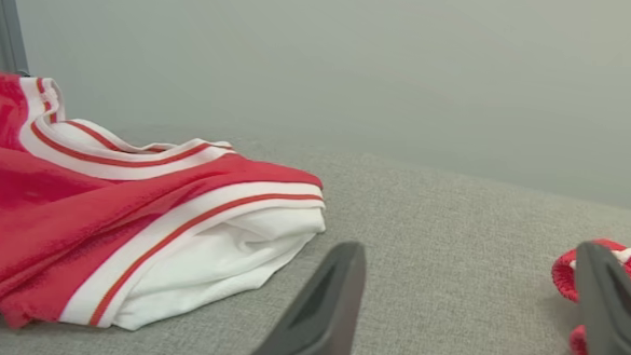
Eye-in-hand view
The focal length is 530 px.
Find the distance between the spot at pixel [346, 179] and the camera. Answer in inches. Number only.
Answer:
16.1
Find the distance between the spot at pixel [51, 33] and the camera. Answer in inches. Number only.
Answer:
33.6
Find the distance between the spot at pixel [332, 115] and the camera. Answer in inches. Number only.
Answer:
30.7
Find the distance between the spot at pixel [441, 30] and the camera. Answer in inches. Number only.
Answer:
26.9
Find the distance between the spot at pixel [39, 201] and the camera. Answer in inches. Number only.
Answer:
11.3
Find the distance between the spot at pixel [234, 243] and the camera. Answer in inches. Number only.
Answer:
11.5
